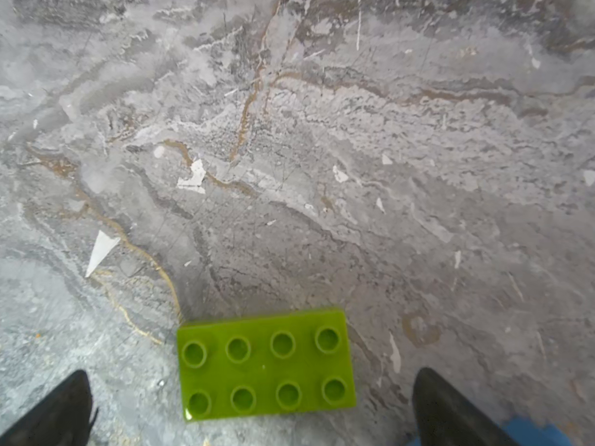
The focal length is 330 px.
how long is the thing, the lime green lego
Judging from the image, the lime green lego is about 6.3 cm long.
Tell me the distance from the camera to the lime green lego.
The image puts the lime green lego at a depth of 12.1 cm.
